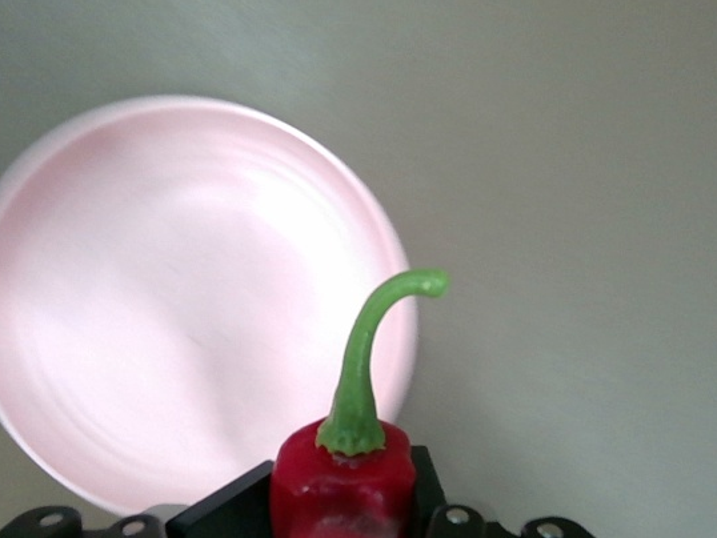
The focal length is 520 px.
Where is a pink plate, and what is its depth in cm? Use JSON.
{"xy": [177, 259], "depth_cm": 25.1}
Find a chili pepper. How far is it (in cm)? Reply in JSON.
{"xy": [343, 473], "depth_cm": 12.5}
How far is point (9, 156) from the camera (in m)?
0.24
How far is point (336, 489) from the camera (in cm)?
12.2
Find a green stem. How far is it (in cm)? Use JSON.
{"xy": [352, 432], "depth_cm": 12.8}
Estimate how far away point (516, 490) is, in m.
0.28
